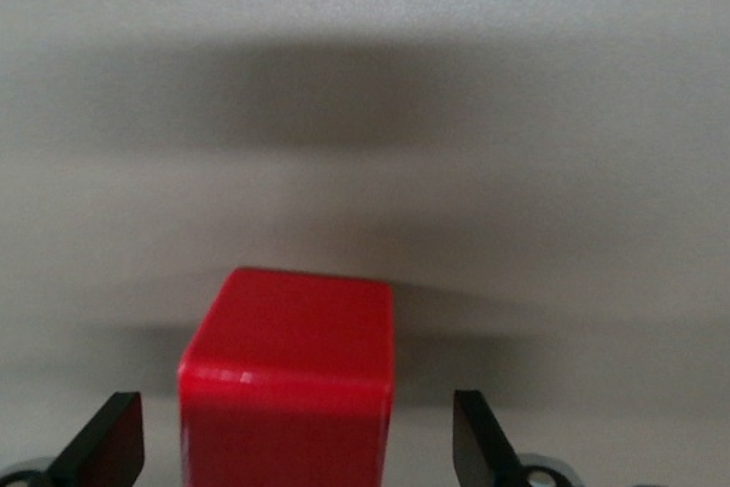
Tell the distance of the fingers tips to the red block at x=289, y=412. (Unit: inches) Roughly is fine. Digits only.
2
